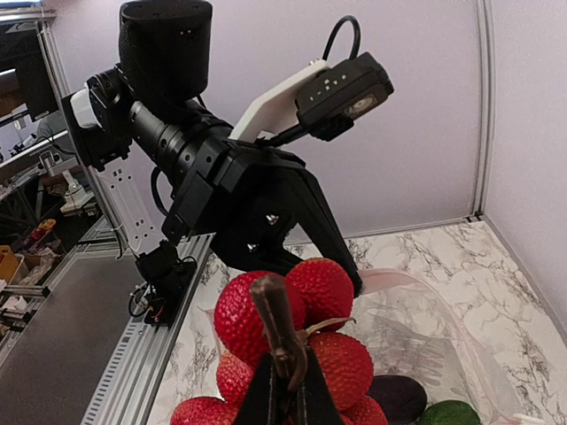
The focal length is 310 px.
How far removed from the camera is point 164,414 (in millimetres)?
394

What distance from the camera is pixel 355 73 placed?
0.457 feet

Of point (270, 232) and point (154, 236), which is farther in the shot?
point (154, 236)

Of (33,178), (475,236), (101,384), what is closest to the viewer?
(101,384)

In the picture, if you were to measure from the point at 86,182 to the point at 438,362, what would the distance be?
5.002 ft

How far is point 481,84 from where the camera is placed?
56.2 cm

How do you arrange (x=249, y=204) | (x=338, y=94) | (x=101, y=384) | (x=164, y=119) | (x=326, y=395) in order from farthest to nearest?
(x=101, y=384), (x=164, y=119), (x=249, y=204), (x=338, y=94), (x=326, y=395)

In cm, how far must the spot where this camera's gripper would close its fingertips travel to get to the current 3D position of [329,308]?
3.8

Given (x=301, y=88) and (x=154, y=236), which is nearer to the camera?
(x=301, y=88)

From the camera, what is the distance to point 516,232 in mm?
534

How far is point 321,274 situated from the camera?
130 millimetres

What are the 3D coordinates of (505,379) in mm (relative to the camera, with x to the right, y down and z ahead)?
(343, 253, 318)

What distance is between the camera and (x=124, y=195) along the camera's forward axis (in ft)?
1.582

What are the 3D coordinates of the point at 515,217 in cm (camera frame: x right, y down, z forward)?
(53.1, 1.6, 53.6)

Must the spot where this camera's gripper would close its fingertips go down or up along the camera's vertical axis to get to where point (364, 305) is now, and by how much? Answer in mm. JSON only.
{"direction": "down", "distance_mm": 123}

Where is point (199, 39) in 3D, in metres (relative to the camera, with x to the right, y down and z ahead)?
(-0.045, -0.101, 0.158)

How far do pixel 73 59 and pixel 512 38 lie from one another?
1.011 metres

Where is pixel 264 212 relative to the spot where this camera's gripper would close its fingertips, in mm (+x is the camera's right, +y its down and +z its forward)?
(-8, -50, 73)

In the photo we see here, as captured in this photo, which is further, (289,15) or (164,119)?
(289,15)

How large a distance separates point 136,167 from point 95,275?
34.0cm

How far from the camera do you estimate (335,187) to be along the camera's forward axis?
2.391 ft

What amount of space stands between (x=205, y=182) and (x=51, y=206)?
3.999 meters

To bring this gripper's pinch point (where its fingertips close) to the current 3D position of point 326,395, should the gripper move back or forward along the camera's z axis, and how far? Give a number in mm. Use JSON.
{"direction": "back", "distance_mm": 27}

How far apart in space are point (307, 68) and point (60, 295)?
0.914 m

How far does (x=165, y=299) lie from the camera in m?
0.614

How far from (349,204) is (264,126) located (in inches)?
23.98

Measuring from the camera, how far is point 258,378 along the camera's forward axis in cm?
7.5
